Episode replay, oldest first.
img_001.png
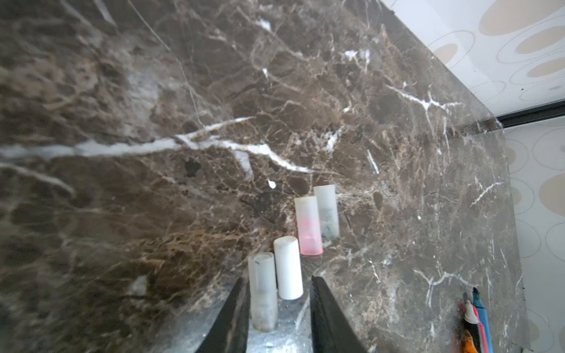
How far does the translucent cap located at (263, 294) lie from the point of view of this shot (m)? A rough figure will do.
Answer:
That's 0.11 m.
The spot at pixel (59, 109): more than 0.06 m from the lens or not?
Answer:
Yes
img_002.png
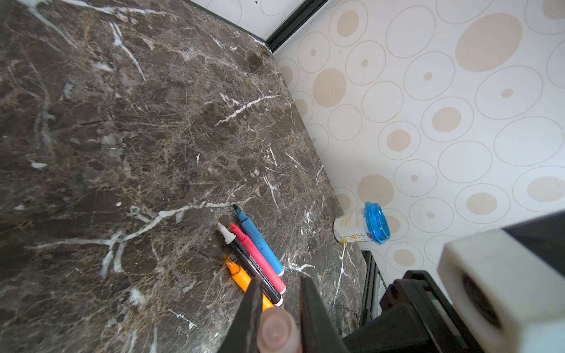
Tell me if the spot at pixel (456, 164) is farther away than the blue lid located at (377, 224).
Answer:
Yes
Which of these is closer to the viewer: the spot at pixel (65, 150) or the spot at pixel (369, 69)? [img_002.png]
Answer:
The spot at pixel (65, 150) is closest.
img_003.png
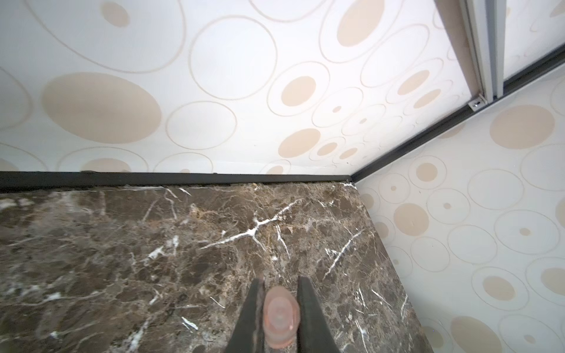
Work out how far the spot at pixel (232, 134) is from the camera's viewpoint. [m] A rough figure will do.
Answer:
Around 0.35 m.
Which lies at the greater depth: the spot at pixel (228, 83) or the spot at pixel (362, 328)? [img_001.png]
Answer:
Looks like the spot at pixel (362, 328).
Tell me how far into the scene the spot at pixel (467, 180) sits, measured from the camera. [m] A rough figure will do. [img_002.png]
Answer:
The depth is 0.51 m.
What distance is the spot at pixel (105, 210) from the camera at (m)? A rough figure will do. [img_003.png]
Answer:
Close to 0.26 m.
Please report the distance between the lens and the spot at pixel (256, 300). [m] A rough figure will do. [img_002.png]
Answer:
0.08 m or so.
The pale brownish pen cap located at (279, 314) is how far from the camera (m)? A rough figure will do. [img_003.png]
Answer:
The depth is 0.07 m.
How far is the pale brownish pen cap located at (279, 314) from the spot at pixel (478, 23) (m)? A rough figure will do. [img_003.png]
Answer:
Straight line: 0.40 m.
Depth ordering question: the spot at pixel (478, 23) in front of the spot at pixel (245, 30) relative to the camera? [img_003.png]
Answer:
No
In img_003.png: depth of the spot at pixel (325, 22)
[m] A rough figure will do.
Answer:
Its depth is about 0.23 m.
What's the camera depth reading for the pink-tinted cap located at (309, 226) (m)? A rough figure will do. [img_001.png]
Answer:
0.13 m from the camera.
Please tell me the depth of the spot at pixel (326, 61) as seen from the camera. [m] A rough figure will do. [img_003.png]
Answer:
Roughly 0.28 m from the viewpoint.
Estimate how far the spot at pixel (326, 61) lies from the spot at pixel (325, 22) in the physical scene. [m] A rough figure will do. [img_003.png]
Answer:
Somewhere around 0.05 m.
